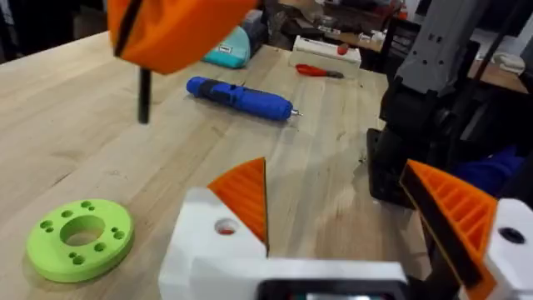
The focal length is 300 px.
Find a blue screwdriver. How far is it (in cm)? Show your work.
Pixel: (240, 97)
Edges: (187, 86), (298, 113)
Span in the image = √((298 - 187)² + (113 - 86)²) = 114 px
Real span ≈ 22.3 cm
Depth = focal length · real span / span in the image = 300 · 22.3 / 114 = 58.7 cm
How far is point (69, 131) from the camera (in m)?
0.444
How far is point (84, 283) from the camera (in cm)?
27.1
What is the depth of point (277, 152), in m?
0.490
